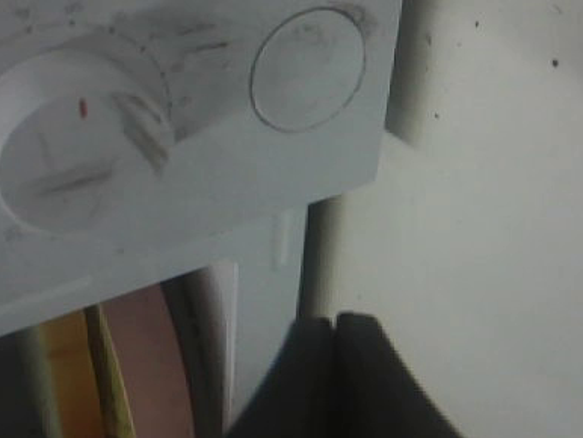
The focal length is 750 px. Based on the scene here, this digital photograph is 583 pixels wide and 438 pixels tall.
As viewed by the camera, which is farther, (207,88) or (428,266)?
(428,266)

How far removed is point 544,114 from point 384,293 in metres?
0.11

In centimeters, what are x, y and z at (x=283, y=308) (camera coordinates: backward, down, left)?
(-25.7, 3.0, 0.3)

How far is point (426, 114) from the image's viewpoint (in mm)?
230

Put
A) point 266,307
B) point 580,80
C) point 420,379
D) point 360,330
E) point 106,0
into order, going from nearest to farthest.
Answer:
point 360,330, point 106,0, point 580,80, point 266,307, point 420,379

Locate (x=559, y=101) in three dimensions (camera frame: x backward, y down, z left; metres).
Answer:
(-0.183, -0.029, -0.066)

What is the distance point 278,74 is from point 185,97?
0.03 metres

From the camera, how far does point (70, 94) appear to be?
0.475 ft

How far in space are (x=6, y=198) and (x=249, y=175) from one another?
0.226 ft

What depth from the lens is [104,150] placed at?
155mm

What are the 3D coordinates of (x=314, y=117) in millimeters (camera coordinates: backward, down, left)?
(-202, -28, -6)

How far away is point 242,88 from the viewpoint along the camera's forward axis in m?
0.18

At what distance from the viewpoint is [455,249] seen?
0.24 meters

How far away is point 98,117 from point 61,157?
0.01 metres

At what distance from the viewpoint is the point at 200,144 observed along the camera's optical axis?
18.8 centimetres

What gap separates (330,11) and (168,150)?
0.06 metres

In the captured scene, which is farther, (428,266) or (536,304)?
(428,266)

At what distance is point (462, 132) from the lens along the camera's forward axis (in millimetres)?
218

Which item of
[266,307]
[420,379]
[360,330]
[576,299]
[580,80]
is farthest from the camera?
[420,379]

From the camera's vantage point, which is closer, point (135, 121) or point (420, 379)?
point (135, 121)

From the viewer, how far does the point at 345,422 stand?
0.10 meters

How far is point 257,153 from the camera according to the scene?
0.653 feet

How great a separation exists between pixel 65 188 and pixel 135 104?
2.2 centimetres
